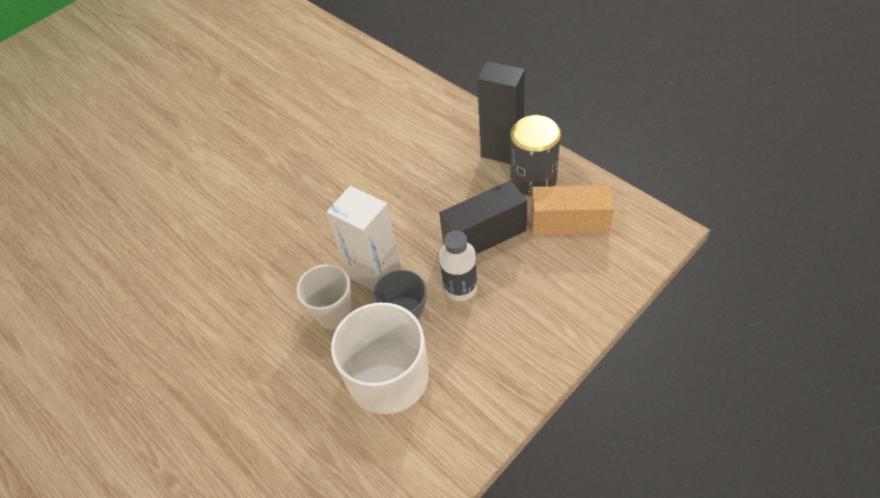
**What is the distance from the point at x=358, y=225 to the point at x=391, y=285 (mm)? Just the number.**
133

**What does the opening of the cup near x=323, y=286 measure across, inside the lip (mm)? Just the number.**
66

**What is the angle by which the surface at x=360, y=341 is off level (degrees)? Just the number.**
88

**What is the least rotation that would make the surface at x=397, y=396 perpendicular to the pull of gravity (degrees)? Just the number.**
88

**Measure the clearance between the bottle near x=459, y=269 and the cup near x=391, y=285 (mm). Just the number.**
28

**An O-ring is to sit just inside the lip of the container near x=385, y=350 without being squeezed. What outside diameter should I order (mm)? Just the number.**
109

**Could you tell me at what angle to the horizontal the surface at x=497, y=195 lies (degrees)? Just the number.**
0

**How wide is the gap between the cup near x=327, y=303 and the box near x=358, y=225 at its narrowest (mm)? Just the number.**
25

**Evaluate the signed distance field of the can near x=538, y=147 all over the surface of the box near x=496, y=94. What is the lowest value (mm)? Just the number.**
6

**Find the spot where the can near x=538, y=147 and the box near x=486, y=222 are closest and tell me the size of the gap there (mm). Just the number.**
36

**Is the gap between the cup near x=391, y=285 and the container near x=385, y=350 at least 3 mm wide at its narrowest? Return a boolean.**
True

